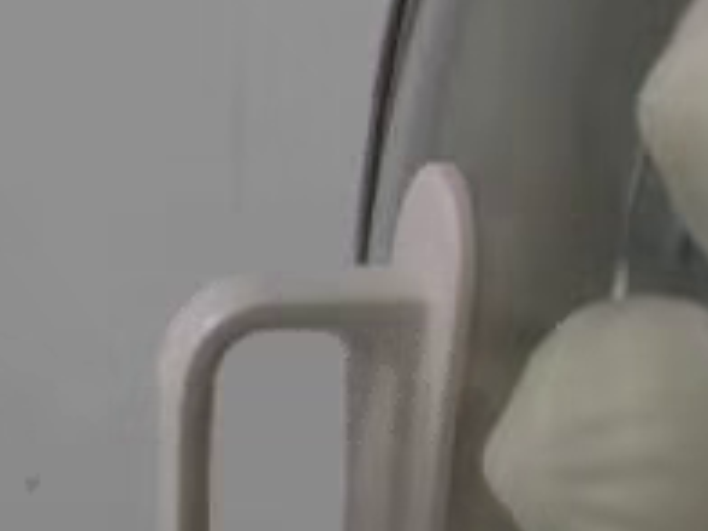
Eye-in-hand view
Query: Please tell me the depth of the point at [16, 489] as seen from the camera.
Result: Around 47.8 centimetres.
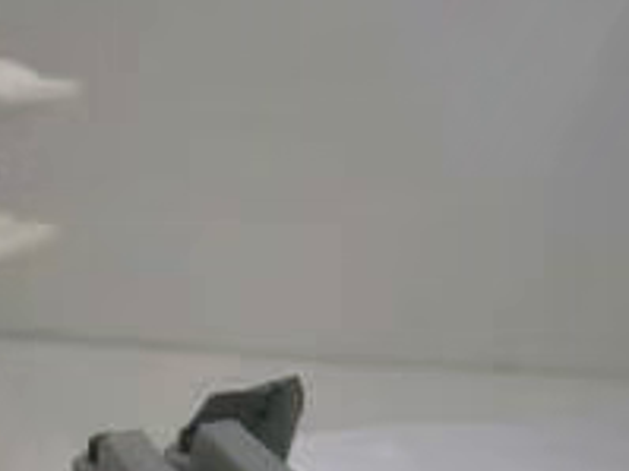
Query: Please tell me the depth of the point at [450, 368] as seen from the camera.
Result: Around 72.5 centimetres.
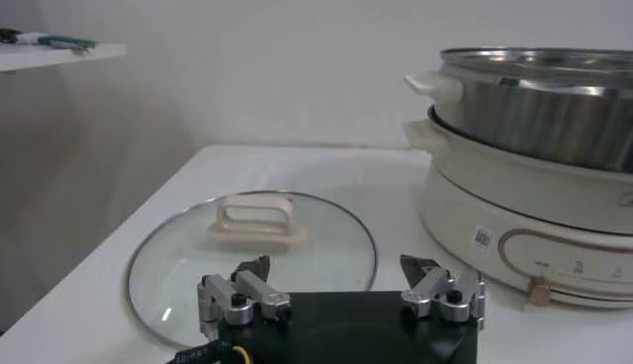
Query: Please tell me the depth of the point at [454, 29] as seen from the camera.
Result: Around 59.7 centimetres.
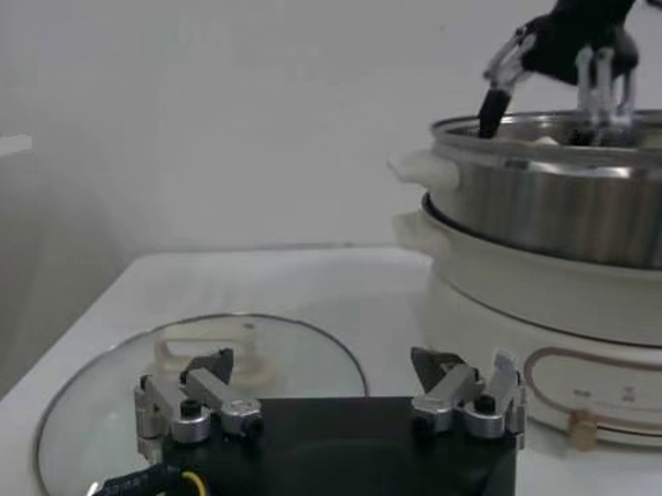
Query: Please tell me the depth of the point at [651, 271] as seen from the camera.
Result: Around 28.0 centimetres.
